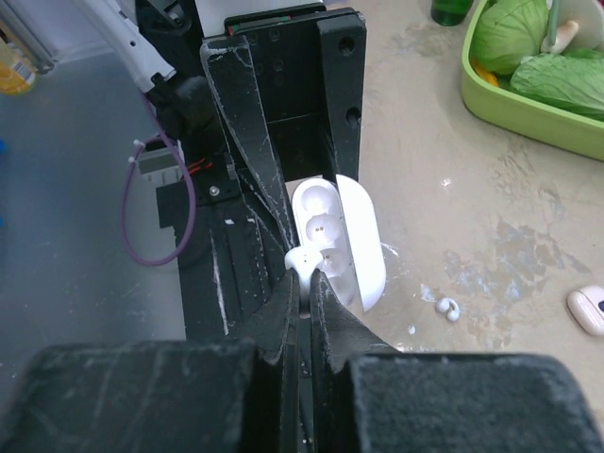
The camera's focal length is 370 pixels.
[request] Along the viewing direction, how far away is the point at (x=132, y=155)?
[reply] The point at (x=132, y=155) sits about 552 millimetres away.
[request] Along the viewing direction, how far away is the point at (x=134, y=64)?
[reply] The point at (x=134, y=64) sits about 391 millimetres away.
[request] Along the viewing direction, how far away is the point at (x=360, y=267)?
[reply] The point at (x=360, y=267) sits about 164 millimetres away.
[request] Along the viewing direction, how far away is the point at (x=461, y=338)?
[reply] The point at (x=461, y=338) sits about 421 millimetres away.
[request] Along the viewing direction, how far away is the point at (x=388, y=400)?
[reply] The point at (x=388, y=400) sits about 30 millimetres away.
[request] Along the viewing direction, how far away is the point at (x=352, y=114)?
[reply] The point at (x=352, y=114) sits about 184 millimetres away.
